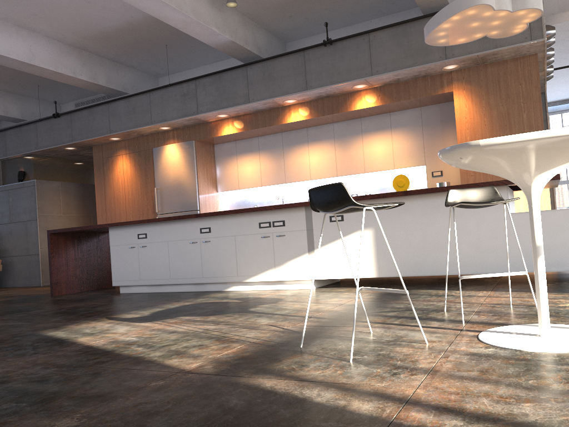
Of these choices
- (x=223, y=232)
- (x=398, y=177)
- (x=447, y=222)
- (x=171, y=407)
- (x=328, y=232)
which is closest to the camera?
(x=171, y=407)

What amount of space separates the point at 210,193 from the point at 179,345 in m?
6.36

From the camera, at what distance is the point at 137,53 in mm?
8505

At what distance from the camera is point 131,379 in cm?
220

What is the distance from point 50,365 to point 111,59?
24.3 ft

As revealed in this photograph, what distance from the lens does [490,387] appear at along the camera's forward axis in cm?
173

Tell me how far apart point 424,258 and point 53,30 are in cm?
648

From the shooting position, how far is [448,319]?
10.1 feet

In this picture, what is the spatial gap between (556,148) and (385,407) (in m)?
1.33

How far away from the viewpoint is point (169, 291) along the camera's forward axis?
6.38 meters

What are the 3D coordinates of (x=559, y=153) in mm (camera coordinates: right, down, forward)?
(1115, -309, 2158)

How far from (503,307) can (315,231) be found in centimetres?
243

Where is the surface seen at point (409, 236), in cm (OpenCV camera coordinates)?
(104, 12, 494)

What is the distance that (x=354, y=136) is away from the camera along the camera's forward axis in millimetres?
8007

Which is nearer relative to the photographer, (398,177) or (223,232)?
(223,232)

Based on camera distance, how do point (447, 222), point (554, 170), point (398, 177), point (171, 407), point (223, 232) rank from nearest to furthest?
point (171, 407), point (554, 170), point (447, 222), point (223, 232), point (398, 177)

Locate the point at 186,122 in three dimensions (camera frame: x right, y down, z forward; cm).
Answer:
(-206, -176, 852)

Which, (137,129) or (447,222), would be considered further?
(137,129)

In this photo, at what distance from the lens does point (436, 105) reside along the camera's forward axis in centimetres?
743

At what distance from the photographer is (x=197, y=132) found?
28.6 feet

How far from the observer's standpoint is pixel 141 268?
21.4 feet

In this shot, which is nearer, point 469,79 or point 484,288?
point 484,288

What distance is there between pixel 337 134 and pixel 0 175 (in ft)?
24.5
